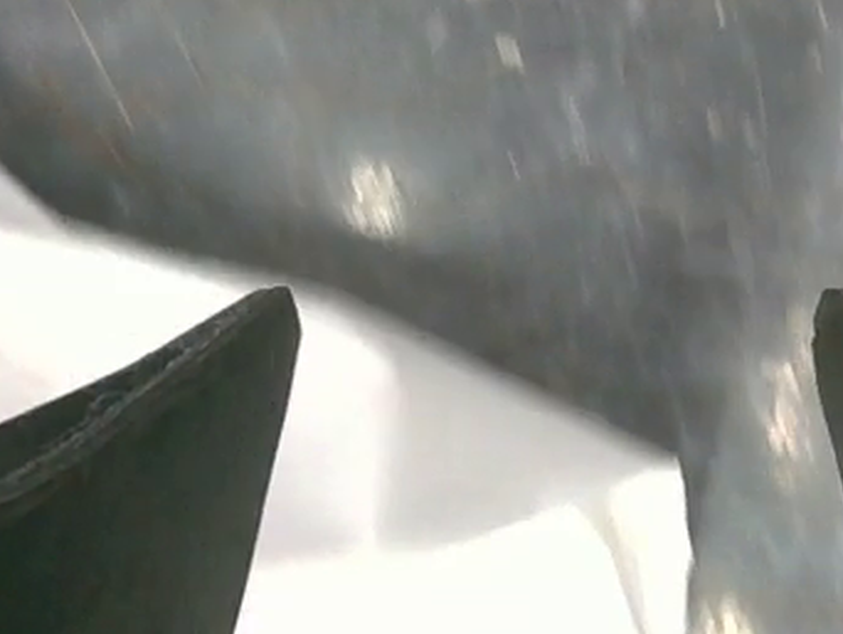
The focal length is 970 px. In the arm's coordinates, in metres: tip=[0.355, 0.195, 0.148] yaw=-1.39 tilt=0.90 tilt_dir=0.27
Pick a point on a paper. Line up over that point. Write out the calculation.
Paper: pixel (467, 588)
Spot straight below the gripper: (610, 262)
Error right in the picture ≈ -0.044 m
Error up in the picture ≈ -0.099 m
Picture right, in the arm's axes = (cos(yaw), sin(yaw)) = (cos(-1.39), sin(-1.39)) = (0.180, -0.984)
Picture up, in the arm's axes = (-sin(yaw), cos(yaw)) = (0.984, 0.180)
Move = error right · picture right + error up · picture up = -0.044 · (0.180, -0.984) + (-0.099) · (0.984, 0.180) = (-0.105, 0.025) m
New position = tip + move = (0.355, 0.195) + (-0.105, 0.025) = (0.250, 0.220) m
Distance to move = √((-0.105)² + 0.025²) = 0.108 m
Lined up already (within 0.02 m)? 0.108 ≥ 0.02, so no
